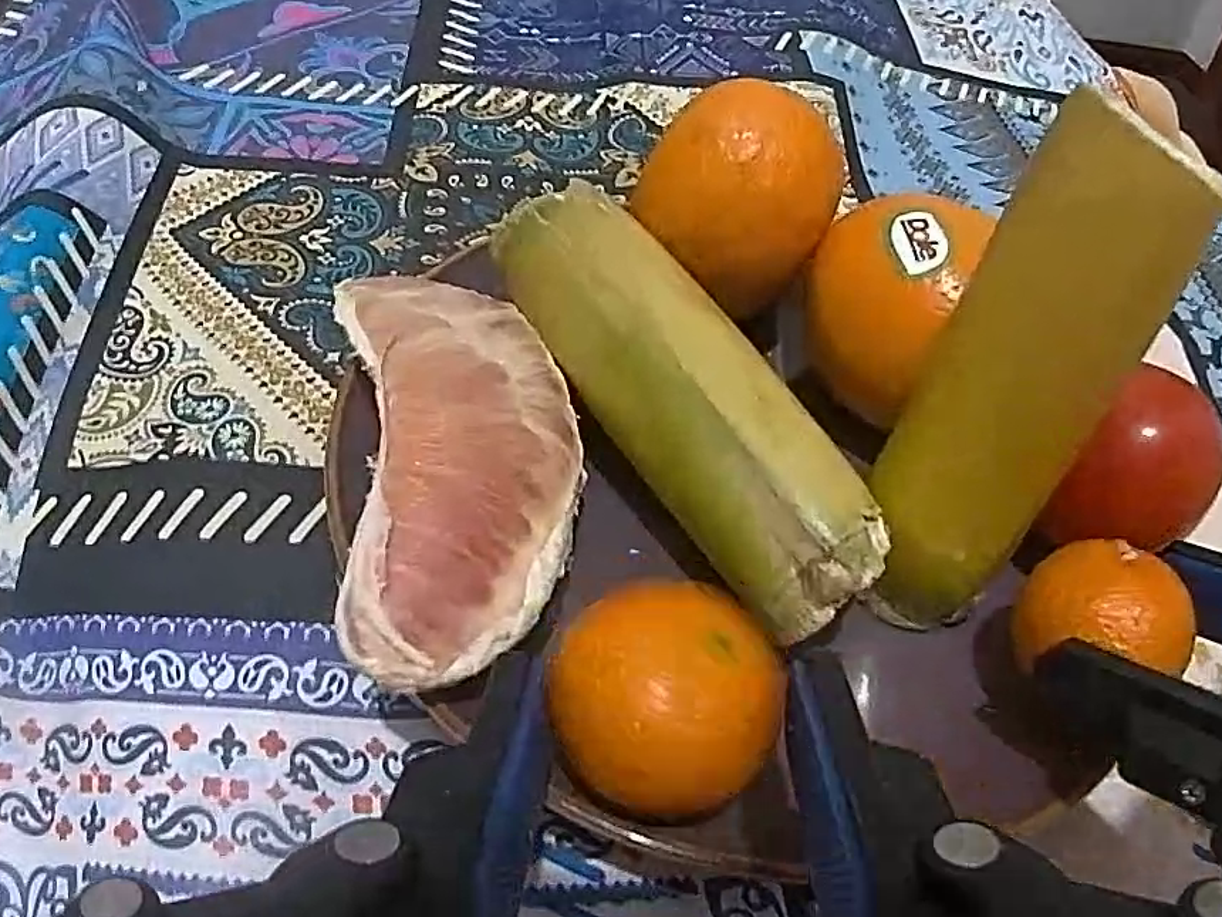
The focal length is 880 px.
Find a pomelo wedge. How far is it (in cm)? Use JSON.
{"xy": [453, 484], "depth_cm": 14.8}
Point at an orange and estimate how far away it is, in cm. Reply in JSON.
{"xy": [667, 700], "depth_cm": 11.4}
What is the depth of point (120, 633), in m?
0.150
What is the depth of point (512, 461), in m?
0.157
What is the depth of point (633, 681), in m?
0.116
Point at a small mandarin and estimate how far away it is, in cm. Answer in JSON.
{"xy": [1100, 607], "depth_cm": 14.3}
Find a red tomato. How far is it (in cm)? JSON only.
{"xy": [1143, 455], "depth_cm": 16.5}
